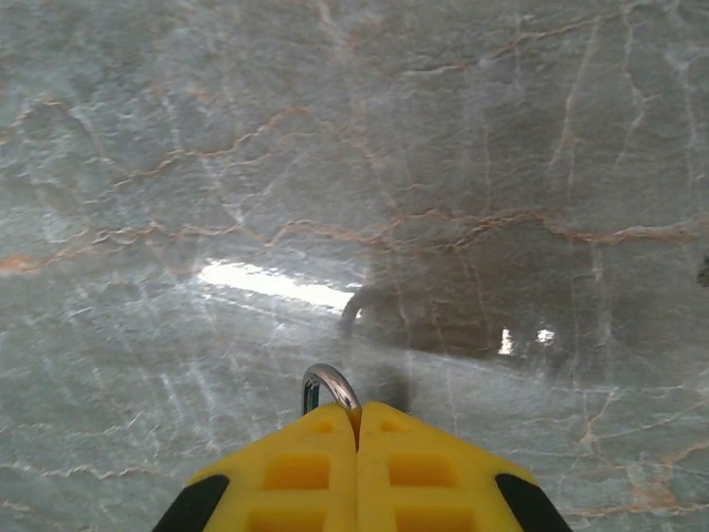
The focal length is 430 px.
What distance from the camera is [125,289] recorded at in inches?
4.97

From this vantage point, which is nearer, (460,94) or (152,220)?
(460,94)

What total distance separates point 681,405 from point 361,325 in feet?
0.25

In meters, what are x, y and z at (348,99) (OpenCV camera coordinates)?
(-0.002, -0.034, 0.091)

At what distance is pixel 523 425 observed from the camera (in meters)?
0.11

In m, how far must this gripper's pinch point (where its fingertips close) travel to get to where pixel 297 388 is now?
0.04

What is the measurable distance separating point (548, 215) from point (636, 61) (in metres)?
0.03

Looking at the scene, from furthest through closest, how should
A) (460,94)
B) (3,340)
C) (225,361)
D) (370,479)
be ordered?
(3,340)
(225,361)
(460,94)
(370,479)

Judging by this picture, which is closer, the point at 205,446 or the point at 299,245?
the point at 299,245

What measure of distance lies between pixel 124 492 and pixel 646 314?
0.606 ft

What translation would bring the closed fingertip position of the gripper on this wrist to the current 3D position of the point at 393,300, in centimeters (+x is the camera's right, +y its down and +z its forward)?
(0.8, -2.6, 1.3)

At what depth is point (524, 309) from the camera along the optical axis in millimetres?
98

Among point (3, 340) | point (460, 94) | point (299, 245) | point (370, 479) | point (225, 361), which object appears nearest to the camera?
point (370, 479)

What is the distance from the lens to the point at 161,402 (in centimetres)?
14.0

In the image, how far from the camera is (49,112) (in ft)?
0.36

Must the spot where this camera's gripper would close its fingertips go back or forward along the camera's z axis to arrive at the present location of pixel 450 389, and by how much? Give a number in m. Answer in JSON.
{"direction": "forward", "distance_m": 0.018}

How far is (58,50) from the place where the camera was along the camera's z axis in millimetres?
104

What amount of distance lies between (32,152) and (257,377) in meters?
0.09

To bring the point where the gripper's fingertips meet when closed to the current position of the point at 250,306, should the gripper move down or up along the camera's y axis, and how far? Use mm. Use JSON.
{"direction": "up", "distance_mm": 23}

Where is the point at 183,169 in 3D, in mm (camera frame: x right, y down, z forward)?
(-44, -23, 107)

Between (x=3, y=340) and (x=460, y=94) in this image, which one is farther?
(x=3, y=340)

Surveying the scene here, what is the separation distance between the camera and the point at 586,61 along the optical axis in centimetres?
7.8

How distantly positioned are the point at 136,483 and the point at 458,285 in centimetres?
14.4

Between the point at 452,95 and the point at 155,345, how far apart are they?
4.31 inches

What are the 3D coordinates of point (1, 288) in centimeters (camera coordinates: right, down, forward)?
(-11.6, 0.9, 14.0)

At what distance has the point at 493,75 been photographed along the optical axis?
83mm

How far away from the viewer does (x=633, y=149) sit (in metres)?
0.08
